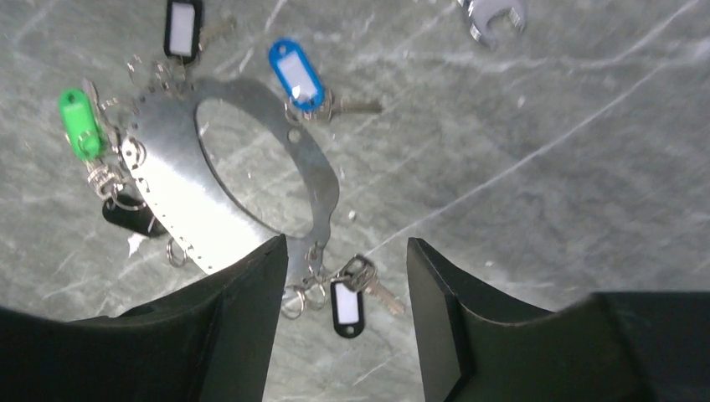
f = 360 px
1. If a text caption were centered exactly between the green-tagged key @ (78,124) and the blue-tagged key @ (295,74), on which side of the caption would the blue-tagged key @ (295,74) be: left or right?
right
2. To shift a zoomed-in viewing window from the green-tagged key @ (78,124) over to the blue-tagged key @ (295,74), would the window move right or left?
right
